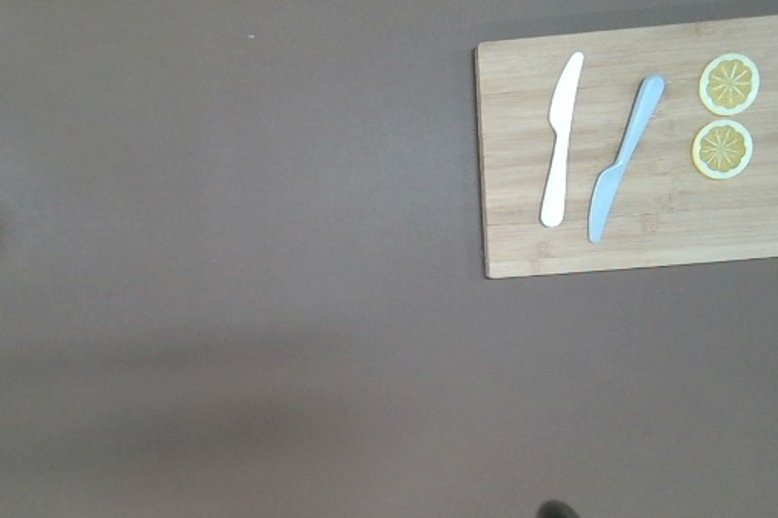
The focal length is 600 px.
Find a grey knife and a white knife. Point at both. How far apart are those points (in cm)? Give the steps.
Grey knife: at (625, 157), depth: about 60.4 cm
White knife: at (561, 137), depth: about 60.3 cm
Offset across the image: about 6.8 cm
Depth offset = 60.4 - 60.3 = 0.1 cm
Straight-line distance = sqrt(offset across the image^2 + depth offset^2) = sqrt(6.8^2 + 0.1^2) = 6.8 cm
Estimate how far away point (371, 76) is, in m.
0.616
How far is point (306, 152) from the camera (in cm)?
62.8
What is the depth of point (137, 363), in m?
0.661
